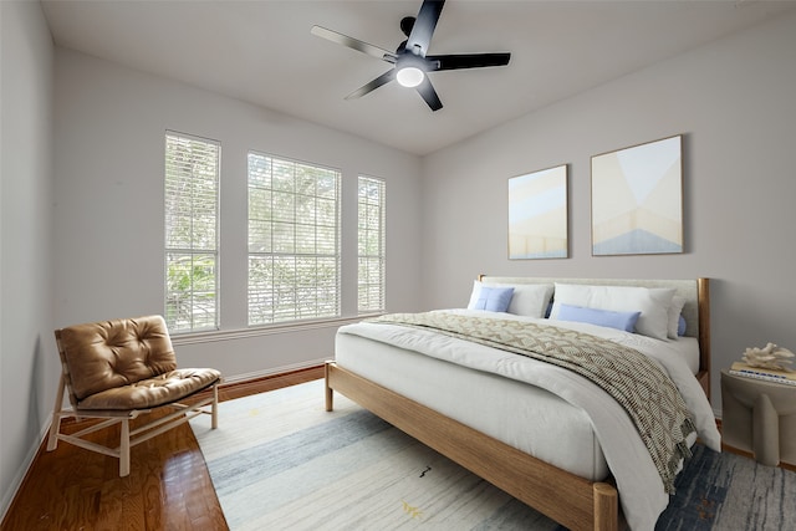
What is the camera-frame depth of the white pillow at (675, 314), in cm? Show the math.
Edge pixels: (676, 295), (676, 339)
Physical size parallel to the image plane ≈ 32.7 cm
Size in the image = 339 − 295 = 44 px
Focal length ≈ 330 px
Distance = focal length × physical size ÷ size in the image = 330 × 32.7 ÷ 44 = 245.3 cm
